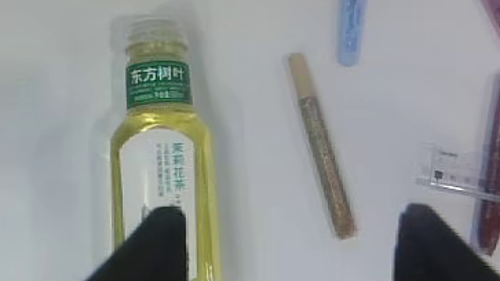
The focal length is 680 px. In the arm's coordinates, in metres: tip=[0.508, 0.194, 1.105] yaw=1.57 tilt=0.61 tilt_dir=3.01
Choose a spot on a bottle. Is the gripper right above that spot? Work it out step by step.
Bottle: pixel (161, 143)
Going straight down, the gripper lands at: (239, 238)
Error right in the image ≈ -0.049 m
Error up in the image ≈ 0.054 m
Image right, in the arm's axes = (cos(yaw), sin(yaw)) = (cos(1.57), sin(1.57)) = (0.001, 1.000)
Image up, in the arm's axes = (-sin(yaw), cos(yaw)) = (-1.000, 0.001)
Move = error right × image right + error up × image up = -0.049 × (0.001, 1.000) + 0.054 × (-1.000, 0.001) = (-0.054, -0.049) m
Goal = tip + move = (0.508, 0.194) + (-0.054, -0.049) = (0.454, 0.145) m
Length of the move = √((-0.054)² + (-0.049)²) = 0.073 m
Lined up (within 0.02 m)? 0.073 ≥ 0.02, so no
